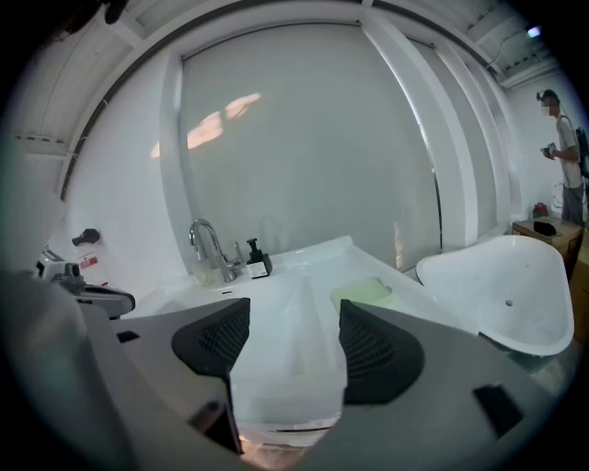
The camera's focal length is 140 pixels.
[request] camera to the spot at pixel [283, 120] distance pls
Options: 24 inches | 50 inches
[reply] 24 inches
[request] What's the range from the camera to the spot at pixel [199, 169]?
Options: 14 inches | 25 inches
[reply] 25 inches
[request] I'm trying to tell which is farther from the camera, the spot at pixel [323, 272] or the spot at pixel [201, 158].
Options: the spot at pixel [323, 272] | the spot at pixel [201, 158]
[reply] the spot at pixel [201, 158]
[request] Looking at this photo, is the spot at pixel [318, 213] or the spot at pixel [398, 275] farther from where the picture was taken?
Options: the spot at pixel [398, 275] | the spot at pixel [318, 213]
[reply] the spot at pixel [318, 213]
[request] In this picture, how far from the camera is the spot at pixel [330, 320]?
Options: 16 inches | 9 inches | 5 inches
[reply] 9 inches
